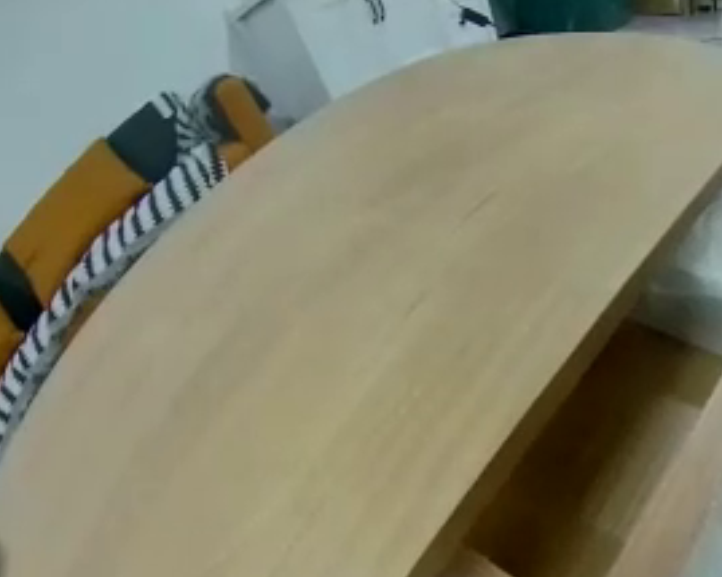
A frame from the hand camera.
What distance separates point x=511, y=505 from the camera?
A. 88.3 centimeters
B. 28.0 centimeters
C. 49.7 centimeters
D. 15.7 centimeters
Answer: D.
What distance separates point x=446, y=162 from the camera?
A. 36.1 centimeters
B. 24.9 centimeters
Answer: B.
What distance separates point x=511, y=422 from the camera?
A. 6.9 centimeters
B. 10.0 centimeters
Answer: B.
